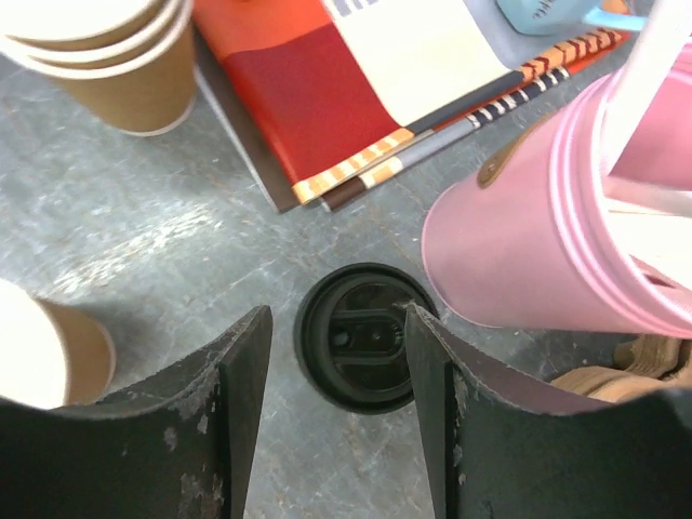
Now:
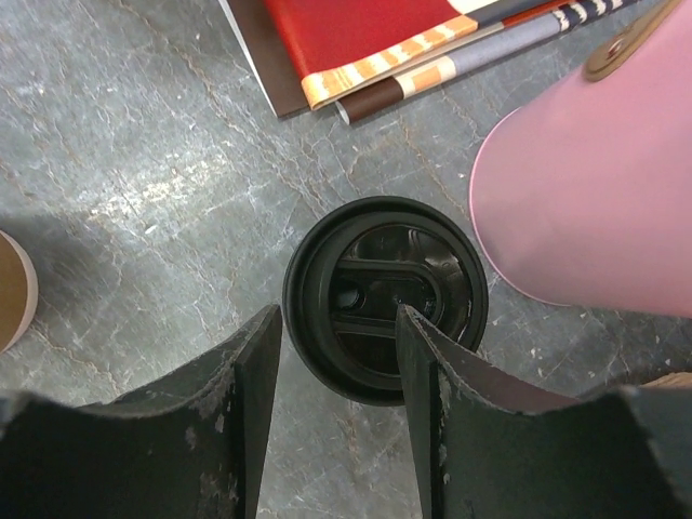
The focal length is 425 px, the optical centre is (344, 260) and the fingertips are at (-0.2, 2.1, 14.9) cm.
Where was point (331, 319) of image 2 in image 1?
[331, 355]
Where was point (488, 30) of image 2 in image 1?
[422, 136]
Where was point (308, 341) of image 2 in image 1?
[317, 373]
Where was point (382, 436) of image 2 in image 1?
[376, 440]
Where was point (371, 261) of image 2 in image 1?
[355, 311]
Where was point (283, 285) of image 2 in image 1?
[293, 334]
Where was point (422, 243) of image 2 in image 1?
[389, 294]
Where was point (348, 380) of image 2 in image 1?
[349, 398]
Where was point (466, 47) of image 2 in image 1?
[408, 148]
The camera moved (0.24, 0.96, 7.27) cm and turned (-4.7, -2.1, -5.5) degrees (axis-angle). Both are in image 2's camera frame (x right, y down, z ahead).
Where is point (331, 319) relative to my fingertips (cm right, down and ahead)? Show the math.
Same point in image 1: (331, 355)
Lens distortion: small
Without the rotation = (331, 355) rotated by (4.7, 2.1, 5.5) degrees = (339, 318)
Shift in x = 339 - 331 = 8 px, too small to triangulate
Estimated depth ~ 15.9 cm
Right of the camera = (x - centre x) * depth / focal length = (331 - 344) * 15.9 / 425 = -0.5 cm
Down from the camera = (y - centre y) * depth / focal length = (319 - 260) * 15.9 / 425 = 2.2 cm
Offset = (right, down, depth) - fingertips = (-0.5, 2.2, 15.9) - (-0.2, 2.1, 14.9) = (-0.3, 0.1, 1.0) cm
Would closing now pinch that exact spot? maybe
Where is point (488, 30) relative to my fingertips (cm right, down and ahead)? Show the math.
Same point in image 1: (422, 136)
Lens distortion: small
Without the rotation = (422, 136) rotated by (4.7, 2.1, 5.5) degrees = (454, 105)
Shift in y = 105 - 30 = 75 px
Pixels from centre = 105 - 260 = -155 px
Depth = (focal length * move down - pixels from centre * move ahead) / shift = (425 * 0.96 - (-155) * 7.27) / 75 = (408 - (-1126.85)) / 75 = 1534.85 / 75 = 20.5 cm
Right of the camera = (x - centre x) * depth / focal length = (488 - 344) * 20.5 / 425 = 6.9 cm
Down from the camera = (y - centre y) * depth / focal length = (30 - 260) * 20.5 / 425 = -11.1 cm
Offset = (right, down, depth) - fingertips = (6.9, -11.1, 20.5) - (-0.2, 2.1, 14.9) = (7.1, -13.2, 5.6) cm
Would closing now pinch that exact spot? no
